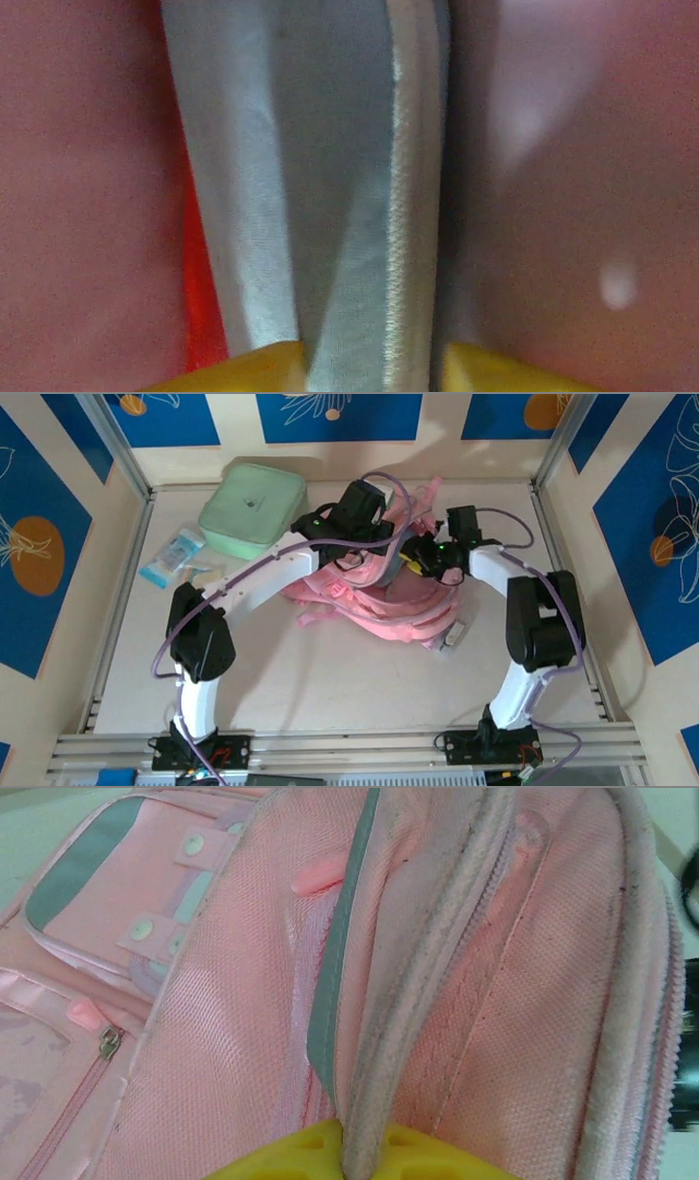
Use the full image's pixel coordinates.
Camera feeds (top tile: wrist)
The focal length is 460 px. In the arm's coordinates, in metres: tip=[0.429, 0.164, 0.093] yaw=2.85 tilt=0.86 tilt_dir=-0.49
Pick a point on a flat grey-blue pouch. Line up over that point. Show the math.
Flat grey-blue pouch: pixel (313, 154)
Spot straight below the gripper: (376, 363)
Offset right in the picture: about -0.003 m
Offset up in the picture: about 0.044 m
Picture right, in the arm's axes = (cos(yaw), sin(yaw)) = (cos(2.85), sin(2.85)) = (-0.958, 0.287)
Picture up, in the arm's axes = (-sin(yaw), cos(yaw)) = (-0.287, -0.958)
Move = offset right * picture right + offset up * picture up = -0.003 * (-0.958, 0.287) + 0.044 * (-0.287, -0.958) = (-0.010, -0.043) m
New position = tip + move = (0.429, 0.164) + (-0.010, -0.043) = (0.419, 0.121) m
Length of the move = sqrt((-0.010)^2 + (-0.043)^2) = 0.044 m
Lined up to begin with (within 0.02 m)? 0.044 >= 0.02, so no
